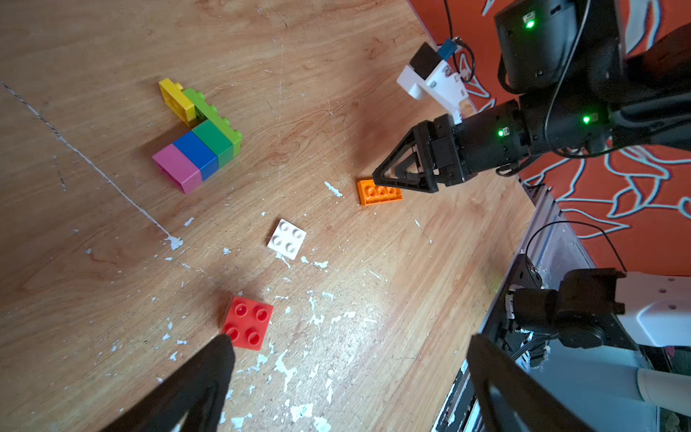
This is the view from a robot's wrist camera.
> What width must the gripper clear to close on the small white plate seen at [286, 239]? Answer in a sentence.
I'd estimate 1.3in.
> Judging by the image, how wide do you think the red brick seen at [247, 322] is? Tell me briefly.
The red brick seen at [247, 322]: about 1.2in.
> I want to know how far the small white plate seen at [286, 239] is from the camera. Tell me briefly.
Looks like 10.2in.
